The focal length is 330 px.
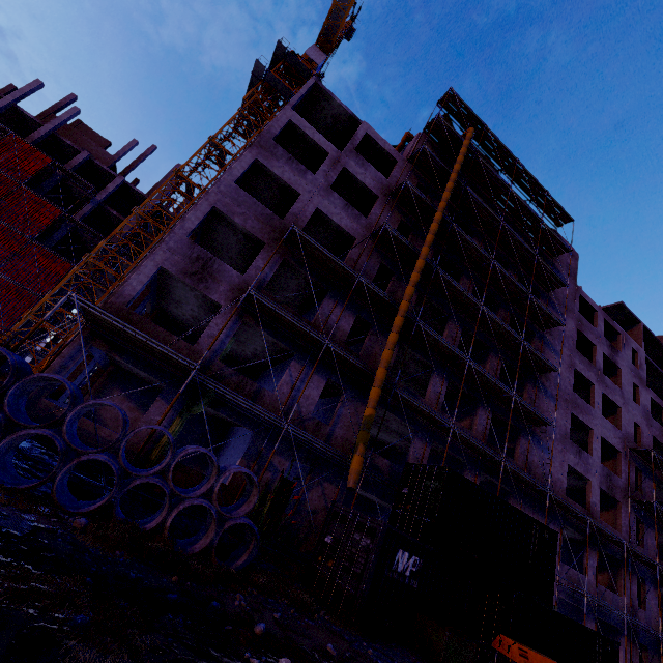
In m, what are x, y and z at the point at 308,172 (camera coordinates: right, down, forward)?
(-1.33, -9.06, 18.89)

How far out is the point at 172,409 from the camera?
1270cm

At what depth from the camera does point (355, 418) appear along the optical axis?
1634 cm

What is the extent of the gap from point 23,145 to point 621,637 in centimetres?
6325

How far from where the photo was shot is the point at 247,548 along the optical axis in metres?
9.05

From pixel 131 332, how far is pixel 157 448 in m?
4.85

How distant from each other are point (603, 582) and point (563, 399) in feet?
43.4

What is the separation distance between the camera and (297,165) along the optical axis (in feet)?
61.2

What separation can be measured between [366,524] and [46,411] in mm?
11001

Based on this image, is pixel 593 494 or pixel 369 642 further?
pixel 593 494

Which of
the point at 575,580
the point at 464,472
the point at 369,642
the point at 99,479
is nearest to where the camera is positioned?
the point at 369,642

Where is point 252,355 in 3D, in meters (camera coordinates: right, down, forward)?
(-4.88, 1.50, 20.41)

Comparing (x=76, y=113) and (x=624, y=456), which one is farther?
(x=76, y=113)

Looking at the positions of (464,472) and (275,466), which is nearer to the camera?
(275,466)

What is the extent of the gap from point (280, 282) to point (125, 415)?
12.9 metres

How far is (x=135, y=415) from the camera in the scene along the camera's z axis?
1881 cm

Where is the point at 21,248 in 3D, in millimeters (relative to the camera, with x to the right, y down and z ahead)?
(-29073, -7814, 31062)

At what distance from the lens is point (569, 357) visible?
2697cm

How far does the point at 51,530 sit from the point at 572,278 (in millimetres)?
37834

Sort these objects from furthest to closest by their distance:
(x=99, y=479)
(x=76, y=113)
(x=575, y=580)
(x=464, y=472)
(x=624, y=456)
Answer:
(x=76, y=113) > (x=624, y=456) > (x=575, y=580) > (x=464, y=472) > (x=99, y=479)

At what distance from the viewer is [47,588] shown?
427cm

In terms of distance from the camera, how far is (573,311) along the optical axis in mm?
29234

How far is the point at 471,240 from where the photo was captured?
21734 mm
